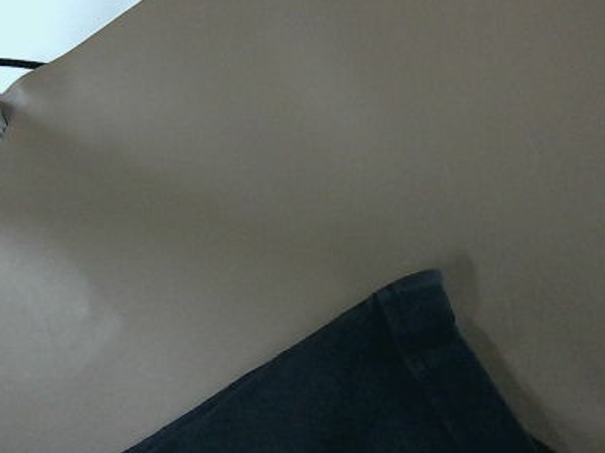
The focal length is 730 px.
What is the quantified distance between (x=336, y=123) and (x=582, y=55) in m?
0.110

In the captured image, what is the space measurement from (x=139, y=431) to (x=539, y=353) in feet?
0.534

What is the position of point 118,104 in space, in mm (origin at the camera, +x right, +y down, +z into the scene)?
(-100, -66, 389)

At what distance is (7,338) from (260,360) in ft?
0.436

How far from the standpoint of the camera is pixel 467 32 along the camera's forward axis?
1.100 ft

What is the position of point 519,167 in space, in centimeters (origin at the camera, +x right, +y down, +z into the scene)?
(8.8, -2.4, 29.9)

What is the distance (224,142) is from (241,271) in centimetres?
7.1

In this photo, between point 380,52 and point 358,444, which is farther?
point 380,52

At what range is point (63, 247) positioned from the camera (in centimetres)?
36.1

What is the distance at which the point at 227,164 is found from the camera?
0.350 m

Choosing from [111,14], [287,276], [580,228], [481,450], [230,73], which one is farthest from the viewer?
[111,14]

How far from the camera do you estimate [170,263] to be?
33.7cm

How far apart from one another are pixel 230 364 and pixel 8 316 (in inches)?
4.87

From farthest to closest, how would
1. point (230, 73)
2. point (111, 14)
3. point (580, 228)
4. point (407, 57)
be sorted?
point (111, 14) → point (230, 73) → point (407, 57) → point (580, 228)

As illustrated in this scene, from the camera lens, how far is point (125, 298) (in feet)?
1.107

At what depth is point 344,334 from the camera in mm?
292

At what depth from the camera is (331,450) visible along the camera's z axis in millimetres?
273

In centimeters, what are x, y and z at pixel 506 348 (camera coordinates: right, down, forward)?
(7.4, 4.4, 27.3)

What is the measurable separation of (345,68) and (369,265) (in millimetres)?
104

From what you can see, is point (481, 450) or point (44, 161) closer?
point (481, 450)

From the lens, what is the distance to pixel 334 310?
302mm

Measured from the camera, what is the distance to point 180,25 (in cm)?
39.9

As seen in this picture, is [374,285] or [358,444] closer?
[358,444]
